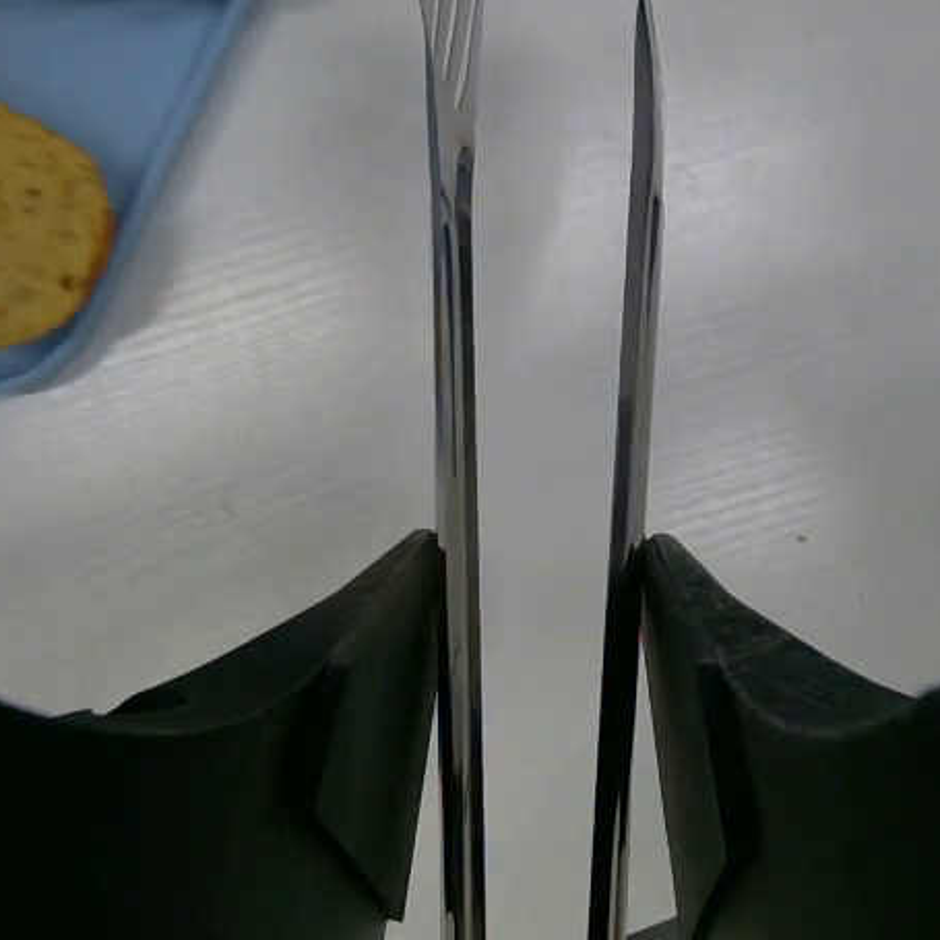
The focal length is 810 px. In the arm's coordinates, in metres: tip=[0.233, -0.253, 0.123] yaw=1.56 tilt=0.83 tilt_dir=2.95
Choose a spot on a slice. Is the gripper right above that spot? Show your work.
Slice: pixel (13, 222)
Where the gripper would land: (493, 480)
Gap right in the picture ≈ -0.123 m
Gap up in the picture ≈ 0.073 m
Picture right, in the arm's axes = (cos(yaw), sin(yaw)) = (cos(1.56), sin(1.56)) = (0.011, 1.000)
Picture up, in the arm's axes = (-sin(yaw), cos(yaw)) = (-1.000, 0.011)
Move = gap right * picture right + gap up * picture up = -0.123 * (0.011, 1.000) + 0.073 * (-1.000, 0.011) = (-0.074, -0.122) m
Goal = tip + move = (0.233, -0.253) + (-0.074, -0.122) = (0.159, -0.375) m
Distance to move = sqrt((-0.074)^2 + (-0.122)^2) = 0.143 m
Lined up (within 0.02 m)? 0.143 >= 0.02, so no
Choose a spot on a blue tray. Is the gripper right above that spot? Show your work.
Blue tray: pixel (108, 60)
Where the gripper would land: (493, 480)
Gap right in the picture ≈ -0.106 m
Gap up in the picture ≈ 0.122 m
Picture right, in the arm's axes = (cos(yaw), sin(yaw)) = (cos(1.56), sin(1.56)) = (0.011, 1.000)
Picture up, in the arm's axes = (-sin(yaw), cos(yaw)) = (-1.000, 0.011)
Move = gap right * picture right + gap up * picture up = -0.106 * (0.011, 1.000) + 0.122 * (-1.000, 0.011) = (-0.123, -0.105) m
Goal = tip + move = (0.233, -0.253) + (-0.123, -0.105) = (0.110, -0.358) m
Distance to move = sqrt((-0.123)^2 + (-0.105)^2) = 0.162 m
Lined up (within 0.02 m)? 0.162 >= 0.02, so no
